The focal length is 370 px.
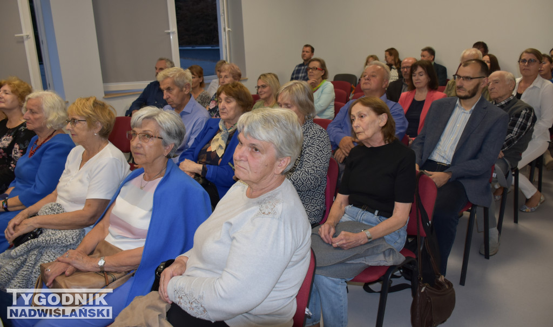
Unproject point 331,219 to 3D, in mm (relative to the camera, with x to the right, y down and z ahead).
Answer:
(309, 310, 2039)

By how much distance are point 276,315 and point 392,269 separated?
0.78 meters

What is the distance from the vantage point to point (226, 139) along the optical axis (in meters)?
2.58

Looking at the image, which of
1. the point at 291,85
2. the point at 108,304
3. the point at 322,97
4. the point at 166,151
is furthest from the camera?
the point at 322,97

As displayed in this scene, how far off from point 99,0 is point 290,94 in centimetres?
416

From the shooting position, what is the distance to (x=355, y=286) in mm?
2510

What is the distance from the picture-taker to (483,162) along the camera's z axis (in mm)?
2422

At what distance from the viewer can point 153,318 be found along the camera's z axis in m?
1.29

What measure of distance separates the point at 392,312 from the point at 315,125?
1241mm

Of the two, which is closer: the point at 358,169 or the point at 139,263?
the point at 139,263

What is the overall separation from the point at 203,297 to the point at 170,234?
512mm

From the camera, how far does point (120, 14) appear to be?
5.44m

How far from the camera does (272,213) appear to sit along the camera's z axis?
1.20 meters

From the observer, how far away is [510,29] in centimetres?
575

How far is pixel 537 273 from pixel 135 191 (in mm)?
2691

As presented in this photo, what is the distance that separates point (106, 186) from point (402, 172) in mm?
1569

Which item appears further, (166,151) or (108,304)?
(166,151)

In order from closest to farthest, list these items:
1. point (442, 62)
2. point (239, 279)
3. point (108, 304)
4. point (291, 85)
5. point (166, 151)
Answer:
point (239, 279)
point (108, 304)
point (166, 151)
point (291, 85)
point (442, 62)

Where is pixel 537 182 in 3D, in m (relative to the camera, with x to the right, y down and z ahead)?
(3.00, 0.22, 4.21)

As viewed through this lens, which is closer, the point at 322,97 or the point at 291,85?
the point at 291,85

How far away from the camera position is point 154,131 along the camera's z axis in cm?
183

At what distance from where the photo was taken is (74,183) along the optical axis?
208 cm

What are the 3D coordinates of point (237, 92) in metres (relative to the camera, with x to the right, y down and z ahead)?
(-0.28, -0.51, 2.65)
